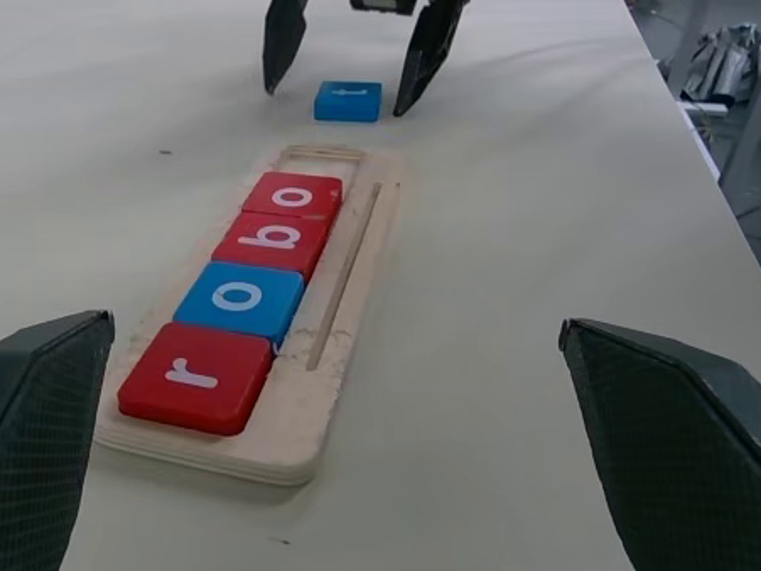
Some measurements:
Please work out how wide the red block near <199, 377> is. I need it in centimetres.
3.6 centimetres

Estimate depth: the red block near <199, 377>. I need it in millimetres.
180 millimetres

